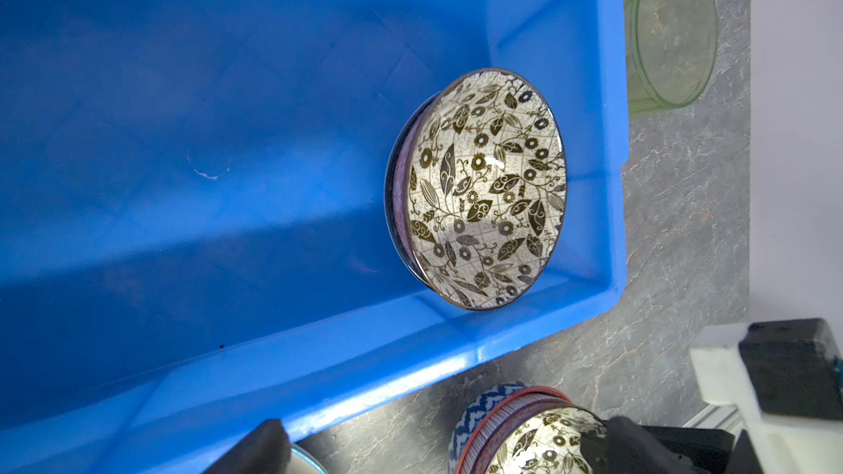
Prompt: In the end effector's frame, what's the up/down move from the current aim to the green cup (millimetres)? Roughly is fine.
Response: up: 128

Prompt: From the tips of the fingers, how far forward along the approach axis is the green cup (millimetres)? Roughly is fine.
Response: 173

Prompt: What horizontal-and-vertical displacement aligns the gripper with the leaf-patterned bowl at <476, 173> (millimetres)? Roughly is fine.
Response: right: 28, then up: 37

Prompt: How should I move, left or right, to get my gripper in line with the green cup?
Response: right

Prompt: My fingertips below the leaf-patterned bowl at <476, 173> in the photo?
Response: yes

